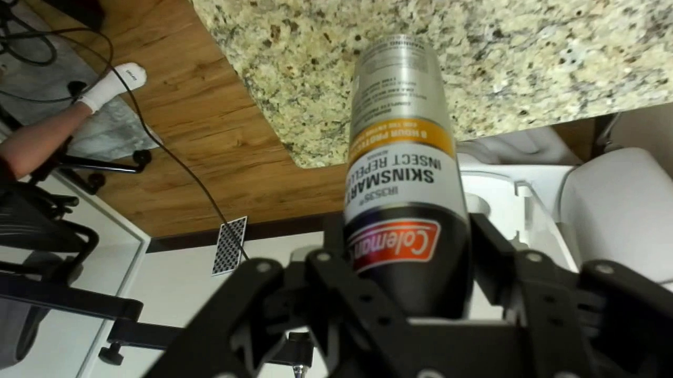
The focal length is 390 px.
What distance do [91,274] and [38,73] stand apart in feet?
3.559

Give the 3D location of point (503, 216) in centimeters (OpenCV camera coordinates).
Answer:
(47.0, 7.1, 108.5)

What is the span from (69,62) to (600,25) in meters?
1.583

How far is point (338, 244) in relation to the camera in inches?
5.36

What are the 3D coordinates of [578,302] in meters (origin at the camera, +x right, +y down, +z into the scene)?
(0.070, 0.032, 0.112)

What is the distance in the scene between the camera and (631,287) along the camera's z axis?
0.354 feet

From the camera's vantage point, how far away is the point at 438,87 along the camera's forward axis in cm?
19.6

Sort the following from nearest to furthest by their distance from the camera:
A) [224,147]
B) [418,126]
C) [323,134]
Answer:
[418,126] < [323,134] < [224,147]

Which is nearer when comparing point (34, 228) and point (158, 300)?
point (34, 228)

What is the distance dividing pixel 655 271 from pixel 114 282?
89.70 inches

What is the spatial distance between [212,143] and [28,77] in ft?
2.185

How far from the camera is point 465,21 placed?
0.822 feet

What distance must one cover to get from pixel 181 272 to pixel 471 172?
1.665 metres

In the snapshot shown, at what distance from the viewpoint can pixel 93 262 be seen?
6.681ft

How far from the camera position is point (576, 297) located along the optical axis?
0.363 ft

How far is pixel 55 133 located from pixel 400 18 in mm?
1240

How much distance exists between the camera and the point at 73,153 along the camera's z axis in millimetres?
1759

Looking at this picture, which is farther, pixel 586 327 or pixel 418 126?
pixel 418 126

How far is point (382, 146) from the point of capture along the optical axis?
0.164 metres

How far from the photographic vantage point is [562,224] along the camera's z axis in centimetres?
98.1

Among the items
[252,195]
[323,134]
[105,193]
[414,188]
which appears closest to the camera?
[414,188]

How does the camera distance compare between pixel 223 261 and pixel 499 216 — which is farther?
pixel 223 261

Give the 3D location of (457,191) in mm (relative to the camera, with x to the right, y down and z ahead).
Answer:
(50, 0, 157)
